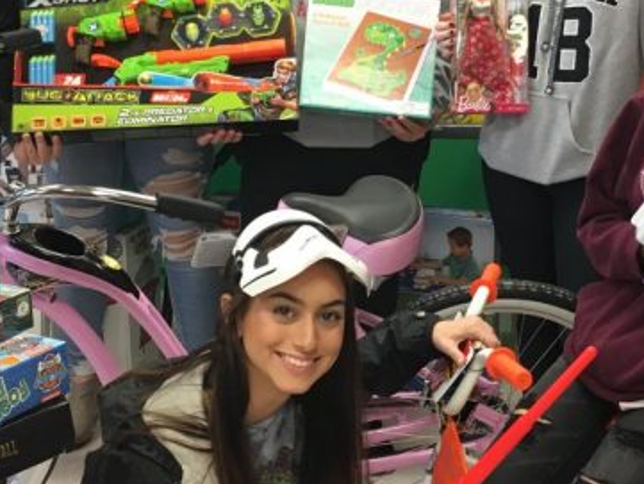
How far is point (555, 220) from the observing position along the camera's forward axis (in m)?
2.51

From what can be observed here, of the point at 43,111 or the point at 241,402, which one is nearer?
the point at 241,402

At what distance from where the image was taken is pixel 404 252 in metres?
2.31

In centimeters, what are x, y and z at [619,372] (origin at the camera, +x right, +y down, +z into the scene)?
(44, 19, 189)

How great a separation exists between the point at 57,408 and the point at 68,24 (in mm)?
1137

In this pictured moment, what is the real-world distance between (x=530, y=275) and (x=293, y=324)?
1.21 meters

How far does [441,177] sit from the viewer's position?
3.48 metres

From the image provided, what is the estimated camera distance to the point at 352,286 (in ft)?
4.98

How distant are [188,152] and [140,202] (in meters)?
0.61

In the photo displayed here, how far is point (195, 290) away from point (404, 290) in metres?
0.53

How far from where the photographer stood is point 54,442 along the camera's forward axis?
5.16 ft

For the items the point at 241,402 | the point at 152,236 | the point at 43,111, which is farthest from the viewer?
the point at 152,236

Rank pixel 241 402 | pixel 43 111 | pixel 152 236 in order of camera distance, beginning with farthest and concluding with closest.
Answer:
pixel 152 236 > pixel 43 111 > pixel 241 402

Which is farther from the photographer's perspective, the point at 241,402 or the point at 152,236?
the point at 152,236

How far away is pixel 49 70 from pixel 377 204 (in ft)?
2.31

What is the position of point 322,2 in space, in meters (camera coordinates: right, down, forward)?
(0.00, -0.46, 2.44)

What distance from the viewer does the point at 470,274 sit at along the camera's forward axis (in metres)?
3.00

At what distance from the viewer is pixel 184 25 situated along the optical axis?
2.52 meters

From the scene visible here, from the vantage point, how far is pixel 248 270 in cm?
144

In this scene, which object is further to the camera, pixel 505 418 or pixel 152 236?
pixel 152 236

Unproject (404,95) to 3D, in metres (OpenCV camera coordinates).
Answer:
(0.16, -0.28, 2.43)

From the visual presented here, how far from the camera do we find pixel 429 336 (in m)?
1.74

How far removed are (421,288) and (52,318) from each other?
91 centimetres
